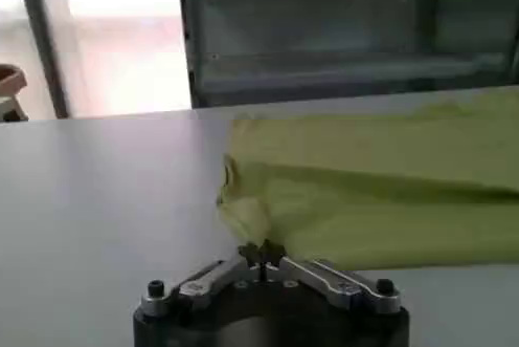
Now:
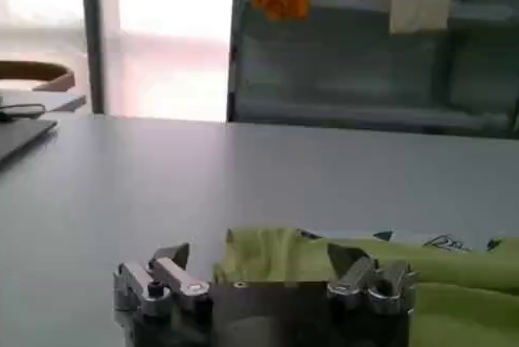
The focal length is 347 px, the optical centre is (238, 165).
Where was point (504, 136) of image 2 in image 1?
[501, 83]
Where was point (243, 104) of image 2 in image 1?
[208, 81]
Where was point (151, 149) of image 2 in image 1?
[54, 165]
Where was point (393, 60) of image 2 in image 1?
[372, 10]
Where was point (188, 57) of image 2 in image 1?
[148, 37]
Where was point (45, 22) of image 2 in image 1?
out of view
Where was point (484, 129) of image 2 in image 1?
[479, 75]
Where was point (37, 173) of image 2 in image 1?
out of view
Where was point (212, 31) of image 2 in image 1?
[170, 5]
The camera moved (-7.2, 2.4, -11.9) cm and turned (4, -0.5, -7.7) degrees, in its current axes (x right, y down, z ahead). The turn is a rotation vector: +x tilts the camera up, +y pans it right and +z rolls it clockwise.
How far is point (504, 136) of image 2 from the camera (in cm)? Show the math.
Match in image 1: (501, 83)
Lens distortion: small
Without the rotation = (501, 83) rotated by (-4, 0.5, 7.7) degrees = (510, 143)
Disparity in y = 143 − 136 = 7 px, too small to triangulate
Depth ≈ 117.9 cm
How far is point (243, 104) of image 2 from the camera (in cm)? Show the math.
Match in image 1: (208, 81)
Lens distortion: small
Without the rotation = (208, 81) rotated by (-4, 0.5, 7.7) degrees = (221, 103)
Disparity in x = 221 − 243 = -22 px
Pixels from centre = 221 − 238 = -17 px
Depth = (focal length × move right − pixels from centre × move ahead) / disparity = (347 × (-7.2) − (-17) × (-11.9)) / (-22) = (-2498.4 − 202.3) / (-22) = -2700.7 / (-22) = 122.8 cm
